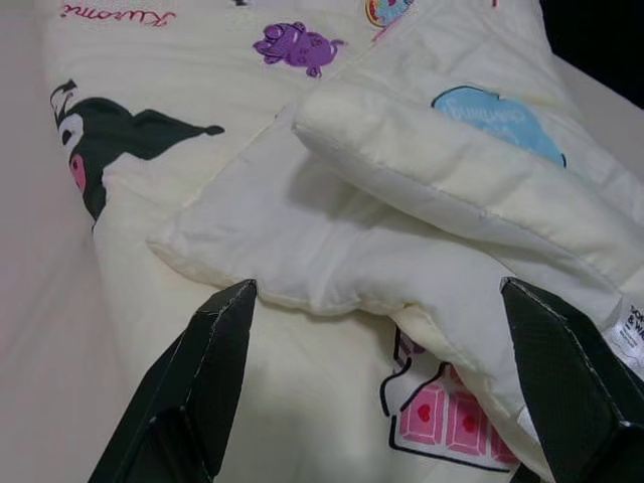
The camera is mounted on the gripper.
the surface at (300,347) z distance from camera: 0.25m.
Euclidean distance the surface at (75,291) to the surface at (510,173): 0.33m.
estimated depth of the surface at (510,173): 0.20m.
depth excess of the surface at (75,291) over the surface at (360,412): 0.10m.
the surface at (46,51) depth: 0.48m.
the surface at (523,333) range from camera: 0.10m.
